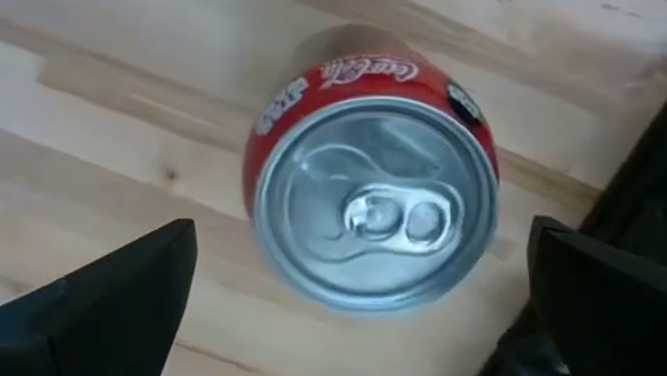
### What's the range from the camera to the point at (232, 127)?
approx. 220 mm

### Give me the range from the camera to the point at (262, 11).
approx. 198 mm

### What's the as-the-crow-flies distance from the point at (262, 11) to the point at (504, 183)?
approx. 144 mm

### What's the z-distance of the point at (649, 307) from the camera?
approx. 77 mm

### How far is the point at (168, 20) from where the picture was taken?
approx. 200 mm

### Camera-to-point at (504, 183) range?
approx. 231 mm

